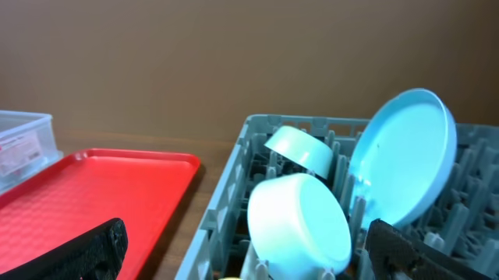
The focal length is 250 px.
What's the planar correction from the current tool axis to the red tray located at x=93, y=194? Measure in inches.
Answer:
The gripper should go 10.6 in to the left and 7.8 in down.
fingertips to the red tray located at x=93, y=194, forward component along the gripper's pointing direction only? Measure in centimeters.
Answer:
Approx. 28.5 cm.
